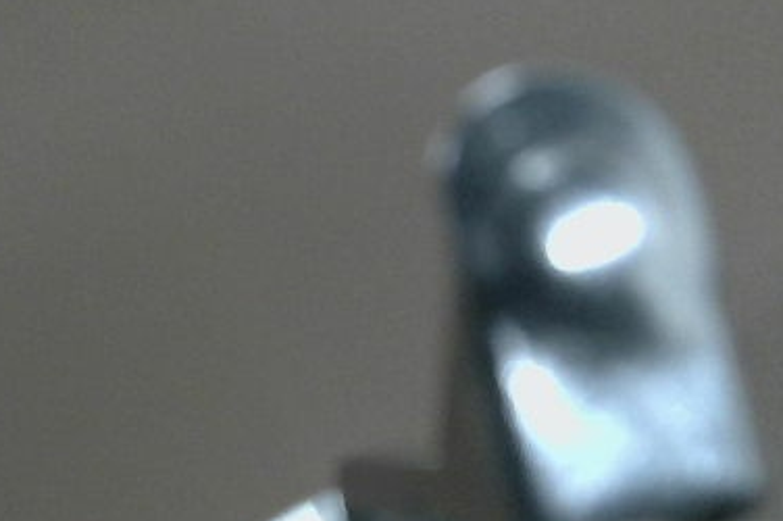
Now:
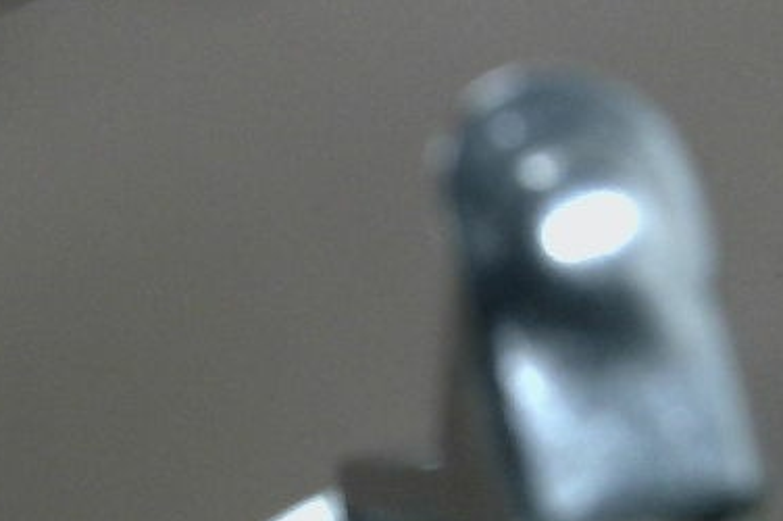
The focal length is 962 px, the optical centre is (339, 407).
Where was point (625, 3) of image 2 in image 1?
[556, 0]
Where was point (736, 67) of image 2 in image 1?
[658, 69]
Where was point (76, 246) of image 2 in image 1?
[17, 235]
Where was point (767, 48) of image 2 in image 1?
[688, 51]
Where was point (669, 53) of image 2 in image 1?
[595, 52]
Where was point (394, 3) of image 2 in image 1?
out of view
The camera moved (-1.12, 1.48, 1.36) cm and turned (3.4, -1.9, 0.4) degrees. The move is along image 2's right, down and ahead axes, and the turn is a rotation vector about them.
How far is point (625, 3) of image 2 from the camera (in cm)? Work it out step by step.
Match in image 1: (556, 0)
Lens distortion: small
Corrected for the turn = (556, 0) rotated by (-3.4, 1.9, -0.4) degrees = (582, 61)
Shift in y = 61 - 3 = 58 px
Pixels from centre = 61 - 407 = -346 px
Depth = (focal length * move down - pixels from centre * move ahead) / shift = (962 * 1.48 - (-346) * 1.36) / 58 = (1423.76 - (-470.56)) / 58 = 1894.32 / 58 = 32.7 cm
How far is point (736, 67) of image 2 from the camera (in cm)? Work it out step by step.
Match in image 1: (658, 69)
Lens distortion: small
Corrected for the turn = (658, 69) rotated by (-3.4, 1.9, -0.4) degrees = (685, 126)
Shift in y = 126 - 67 = 59 px
Pixels from centre = 126 - 407 = -281 px
Depth = (focal length * move down - pixels from centre * move ahead) / shift = (962 * 1.48 - (-281) * 1.36) / 59 = (1423.76 - (-382.16)) / 59 = 1805.92 / 59 = 30.6 cm
